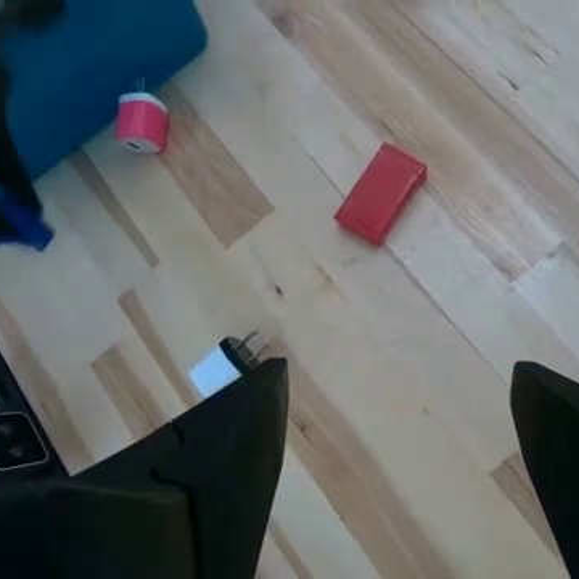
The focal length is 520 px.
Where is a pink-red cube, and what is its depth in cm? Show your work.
Position in the image: (142, 123)
Opposite edges: (141, 90), (141, 151)
Span in pixels = 151 - 90 = 61 px
Physical span ≈ 4.4 cm
Distance = focal length × physical span / span in pixels = 520 × 4.4 / 61 = 37.5 cm
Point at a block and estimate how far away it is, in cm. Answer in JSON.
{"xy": [381, 195], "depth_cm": 34.5}
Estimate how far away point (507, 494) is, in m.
0.31
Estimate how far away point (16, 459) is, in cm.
33.7
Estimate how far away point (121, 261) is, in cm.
39.1
